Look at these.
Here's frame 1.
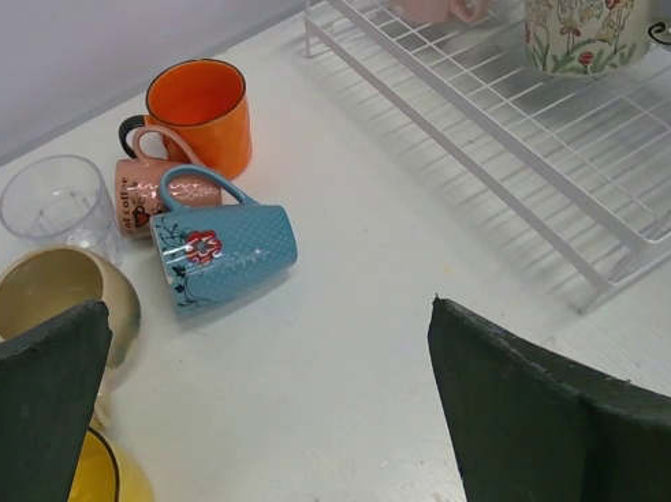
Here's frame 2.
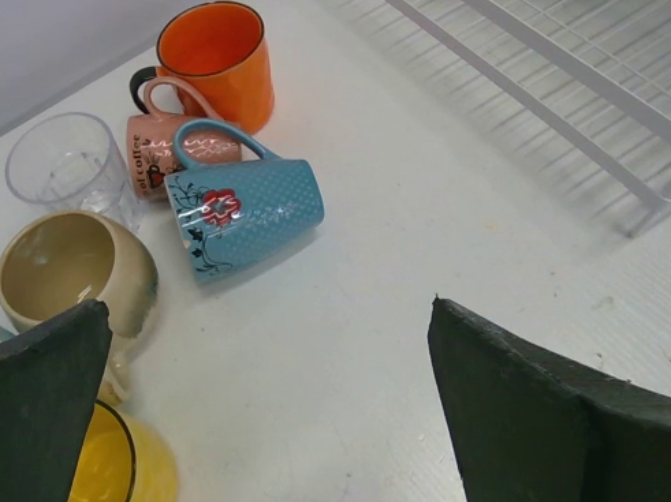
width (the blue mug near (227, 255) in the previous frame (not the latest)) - 104 millimetres
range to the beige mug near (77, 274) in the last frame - 405 millimetres
